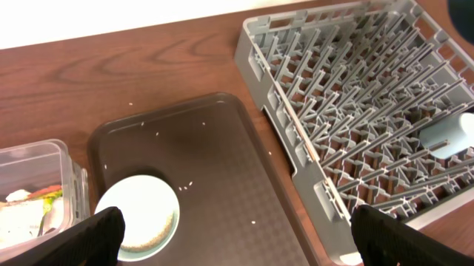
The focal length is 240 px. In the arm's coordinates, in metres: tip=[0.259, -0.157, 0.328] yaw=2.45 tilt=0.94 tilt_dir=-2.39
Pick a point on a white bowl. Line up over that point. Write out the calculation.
White bowl: pixel (141, 194)
Where the gripper would land: (203, 246)
Gap right in the image ~ -0.104 m
Gap up in the image ~ 0.074 m
Image right, in the arm's axes = (cos(yaw), sin(yaw)) = (cos(2.45), sin(2.45)) = (-0.770, 0.638)
Image up, in the arm's axes = (-sin(yaw), cos(yaw)) = (-0.638, -0.770)
Move = gap right * image right + gap up * image up = -0.104 * (-0.770, 0.638) + 0.074 * (-0.638, -0.770) = (0.033, -0.123) m
New position = tip + move = (0.259, -0.157) + (0.033, -0.123) = (0.292, -0.280) m
Distance to move = sqrt(0.033**2 + (-0.123)**2) = 0.127 m
Already lined up (within 0.02 m)? 0.127 >= 0.02, so no
